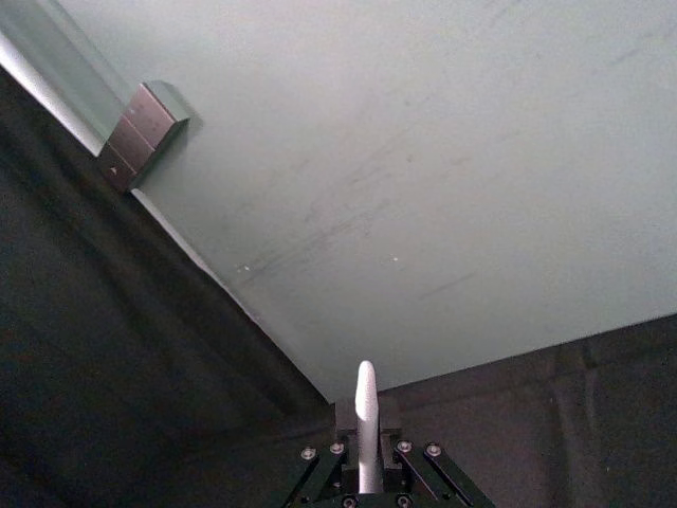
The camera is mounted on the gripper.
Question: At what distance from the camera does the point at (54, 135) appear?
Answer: 866 millimeters

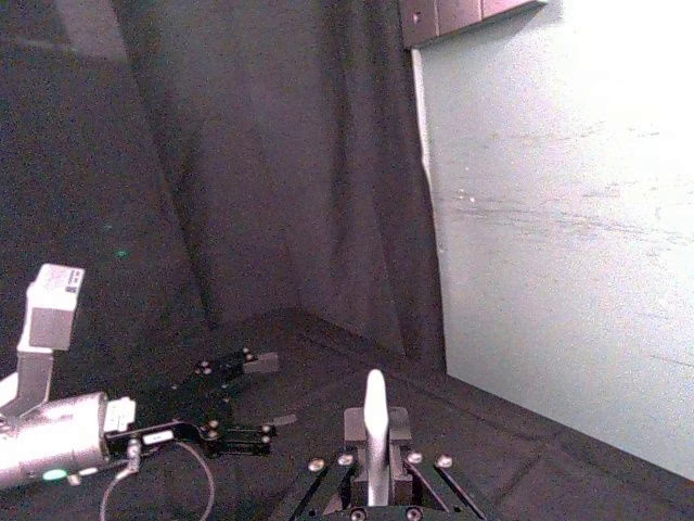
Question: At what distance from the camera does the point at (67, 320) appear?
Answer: 264 millimeters

